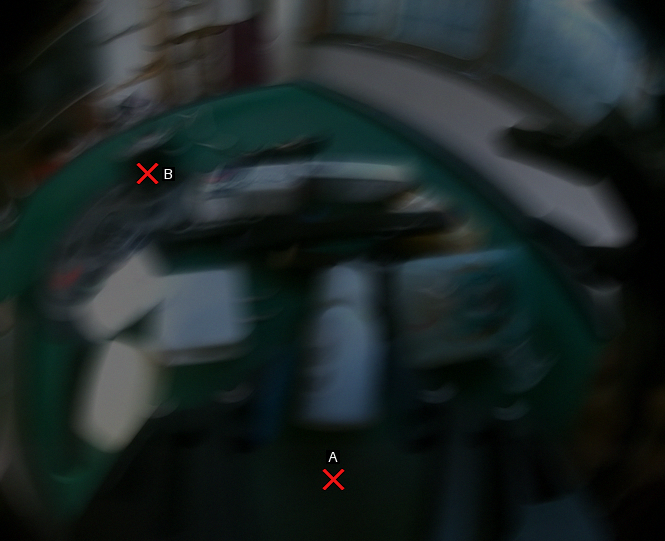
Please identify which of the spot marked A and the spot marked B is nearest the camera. spot marked A
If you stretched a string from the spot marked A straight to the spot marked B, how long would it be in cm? 27.9
